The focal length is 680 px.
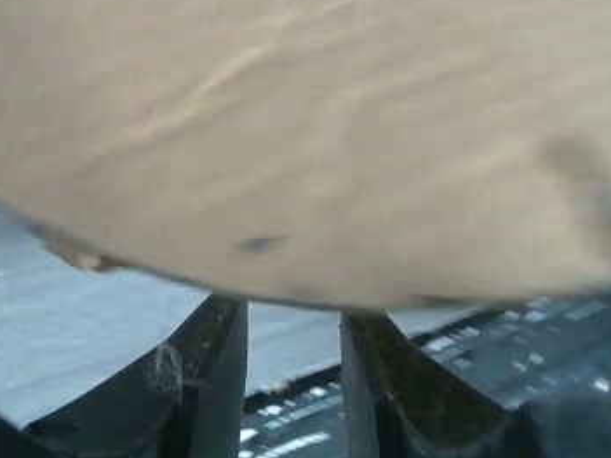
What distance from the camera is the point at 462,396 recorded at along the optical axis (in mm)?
87

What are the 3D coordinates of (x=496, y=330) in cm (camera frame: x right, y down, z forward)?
(11.7, 6.2, 42.2)

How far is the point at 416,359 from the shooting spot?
0.100m

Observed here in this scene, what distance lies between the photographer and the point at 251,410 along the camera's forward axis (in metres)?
0.329

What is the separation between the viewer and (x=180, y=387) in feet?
0.291

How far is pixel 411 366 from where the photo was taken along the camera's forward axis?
0.097m

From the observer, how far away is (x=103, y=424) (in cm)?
7.5

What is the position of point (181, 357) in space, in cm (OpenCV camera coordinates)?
(-1.8, 1.9, 10.0)

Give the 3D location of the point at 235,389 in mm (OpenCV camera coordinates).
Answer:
(-12, 27, 116)

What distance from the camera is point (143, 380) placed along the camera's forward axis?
0.092 m

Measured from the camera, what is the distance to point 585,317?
0.473 m

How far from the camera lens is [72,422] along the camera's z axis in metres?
0.075

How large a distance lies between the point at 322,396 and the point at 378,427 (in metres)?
0.286
